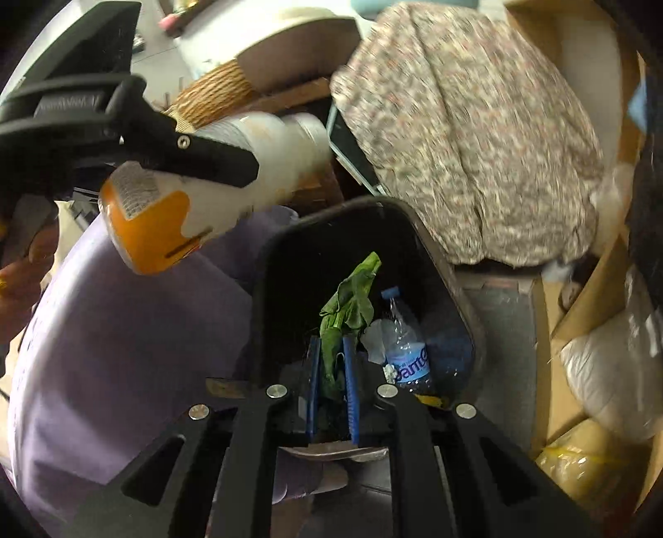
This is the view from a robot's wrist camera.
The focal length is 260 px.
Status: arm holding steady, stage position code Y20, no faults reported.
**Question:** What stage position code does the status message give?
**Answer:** Y20

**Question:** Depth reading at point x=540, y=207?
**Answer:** I'd estimate 13.6 in.

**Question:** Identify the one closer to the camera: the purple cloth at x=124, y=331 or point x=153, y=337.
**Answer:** The closer one is the purple cloth at x=124, y=331.

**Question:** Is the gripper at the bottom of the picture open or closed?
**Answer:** It looks partly open, with a gap between its two blue-lined fingers.

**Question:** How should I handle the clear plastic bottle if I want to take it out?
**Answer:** Grip it gently around the body, since thin plastic can crumple if squeezed hard.

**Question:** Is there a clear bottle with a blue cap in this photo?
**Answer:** Yes, a clear bottle with a blue cap is lying in the dark bin.

